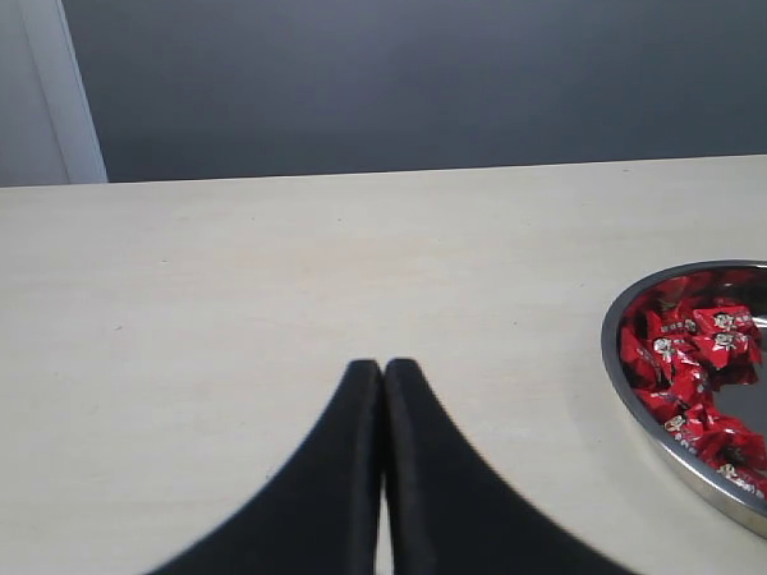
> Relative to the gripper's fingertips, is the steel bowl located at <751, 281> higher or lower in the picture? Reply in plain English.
In the picture, the steel bowl located at <751, 281> appears higher than the gripper's fingertips.
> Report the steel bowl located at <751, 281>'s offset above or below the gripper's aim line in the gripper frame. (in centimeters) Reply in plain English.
The TCP, moving up or down in the tool frame to center on the steel bowl located at <751, 281>, needs to go 11.6 centimetres down.
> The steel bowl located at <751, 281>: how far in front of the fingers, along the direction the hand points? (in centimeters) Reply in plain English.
Approximately 31.5 centimetres.
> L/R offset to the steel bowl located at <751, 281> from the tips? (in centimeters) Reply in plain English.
For the steel bowl located at <751, 281>: 26.8 centimetres to the right.
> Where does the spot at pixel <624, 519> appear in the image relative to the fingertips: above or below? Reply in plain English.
In the image, the spot at pixel <624, 519> is below the fingertips.
